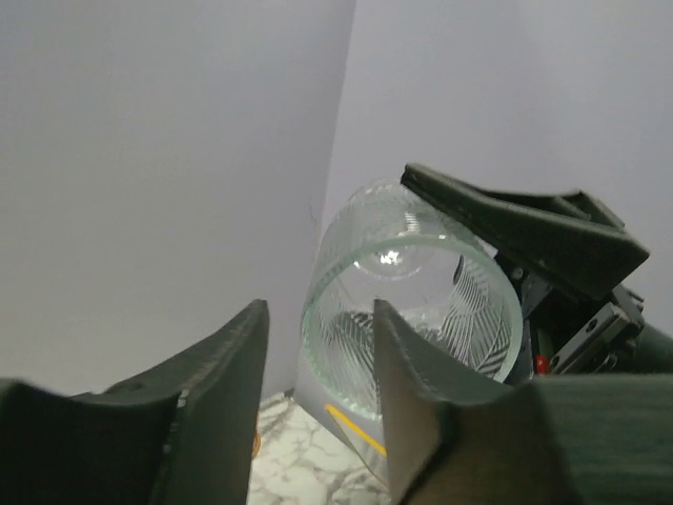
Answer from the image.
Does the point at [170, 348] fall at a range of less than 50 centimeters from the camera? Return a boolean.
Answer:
False
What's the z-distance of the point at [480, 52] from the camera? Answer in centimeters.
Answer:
55.2 centimeters
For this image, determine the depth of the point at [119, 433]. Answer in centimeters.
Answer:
4.9 centimeters
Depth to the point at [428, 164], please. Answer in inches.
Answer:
24.9 inches
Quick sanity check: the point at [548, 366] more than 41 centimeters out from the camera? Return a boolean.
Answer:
False
